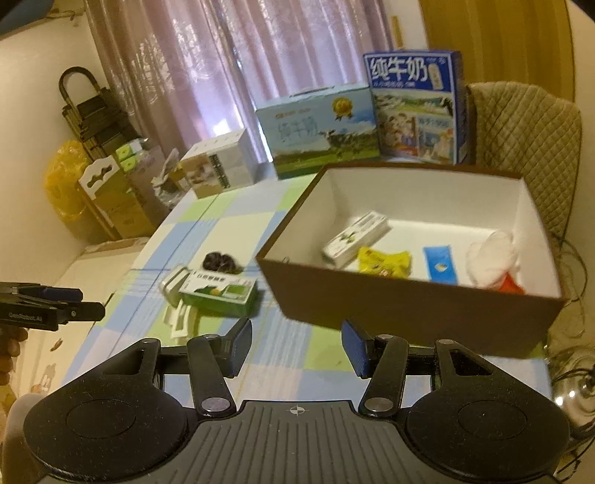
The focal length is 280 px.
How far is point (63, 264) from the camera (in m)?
1.342
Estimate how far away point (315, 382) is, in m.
0.312
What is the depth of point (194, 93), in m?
1.472
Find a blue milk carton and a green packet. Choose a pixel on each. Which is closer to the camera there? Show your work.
Blue milk carton: at (418, 88), depth ≈ 49.2 cm
Green packet: at (228, 295), depth ≈ 40.6 cm
Depths: 40.6 < 49.2
Closer: green packet
